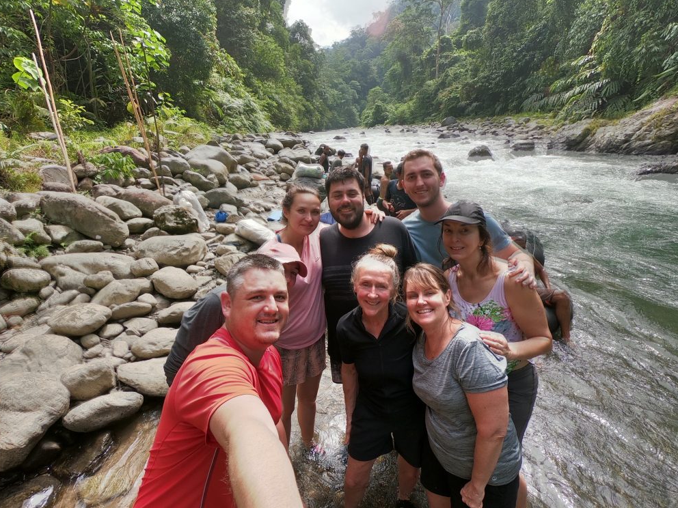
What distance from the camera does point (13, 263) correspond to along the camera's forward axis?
3932mm

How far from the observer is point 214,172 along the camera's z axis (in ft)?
28.3

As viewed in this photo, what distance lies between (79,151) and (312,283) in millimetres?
7111

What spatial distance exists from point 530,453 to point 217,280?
4.10m

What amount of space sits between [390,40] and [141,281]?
188 feet

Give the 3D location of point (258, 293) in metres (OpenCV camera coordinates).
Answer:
(-0.35, 0.18, 1.43)

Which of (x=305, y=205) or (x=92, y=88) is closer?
(x=305, y=205)

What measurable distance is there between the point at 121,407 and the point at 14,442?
24.5 inches

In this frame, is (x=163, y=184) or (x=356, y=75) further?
(x=356, y=75)

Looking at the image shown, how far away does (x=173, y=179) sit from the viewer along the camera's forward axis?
7835 mm

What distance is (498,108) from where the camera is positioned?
88.5 feet

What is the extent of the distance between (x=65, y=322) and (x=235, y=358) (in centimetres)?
311

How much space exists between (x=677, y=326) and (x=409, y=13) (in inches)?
1832

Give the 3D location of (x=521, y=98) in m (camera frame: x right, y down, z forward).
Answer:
(14.14, -12.01, 25.24)

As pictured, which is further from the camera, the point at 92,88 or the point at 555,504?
the point at 92,88

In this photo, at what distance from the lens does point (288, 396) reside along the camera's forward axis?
2.45 meters

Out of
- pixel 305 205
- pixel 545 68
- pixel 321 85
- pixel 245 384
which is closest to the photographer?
pixel 245 384

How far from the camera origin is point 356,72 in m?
63.1

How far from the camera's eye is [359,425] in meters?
1.95

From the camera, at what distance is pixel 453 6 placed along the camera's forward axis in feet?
206

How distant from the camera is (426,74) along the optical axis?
38.8 metres

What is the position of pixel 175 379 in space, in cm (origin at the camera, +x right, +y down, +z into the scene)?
(-61, 47, 123)

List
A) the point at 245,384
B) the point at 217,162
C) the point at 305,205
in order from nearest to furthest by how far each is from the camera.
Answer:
the point at 245,384
the point at 305,205
the point at 217,162
